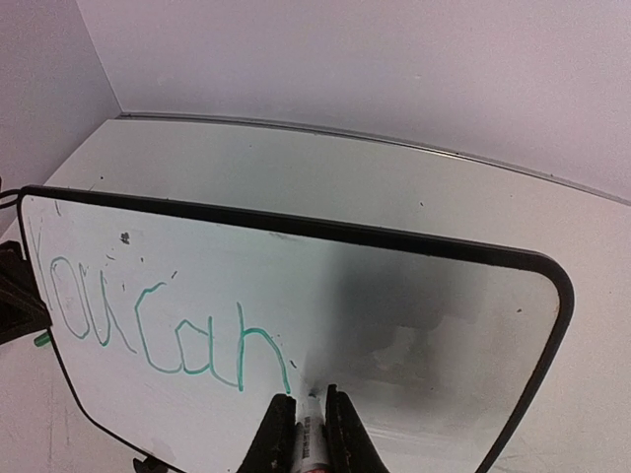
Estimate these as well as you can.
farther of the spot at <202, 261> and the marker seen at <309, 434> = spot at <202, 261>
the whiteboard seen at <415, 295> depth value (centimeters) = 10.6
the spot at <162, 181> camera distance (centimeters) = 44.8
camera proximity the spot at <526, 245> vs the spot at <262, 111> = spot at <526, 245>
